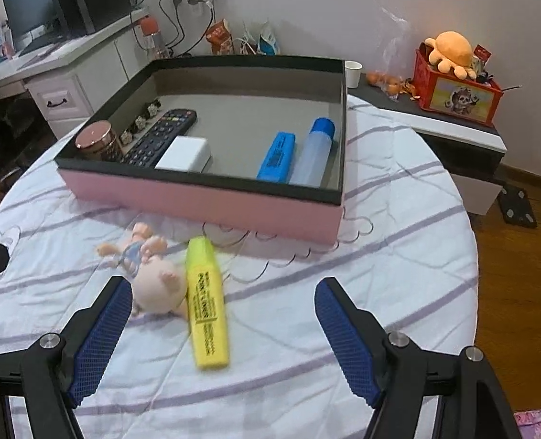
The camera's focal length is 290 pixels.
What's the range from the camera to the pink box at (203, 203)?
23.3cm or so.

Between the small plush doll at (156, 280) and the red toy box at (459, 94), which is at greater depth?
The red toy box is more distant.

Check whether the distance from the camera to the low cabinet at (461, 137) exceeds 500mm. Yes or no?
Yes

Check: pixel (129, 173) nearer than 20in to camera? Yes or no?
Yes

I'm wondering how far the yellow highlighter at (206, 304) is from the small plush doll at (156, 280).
Looks like 3.9cm.

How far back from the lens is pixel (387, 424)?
I'd estimate 5.1cm.

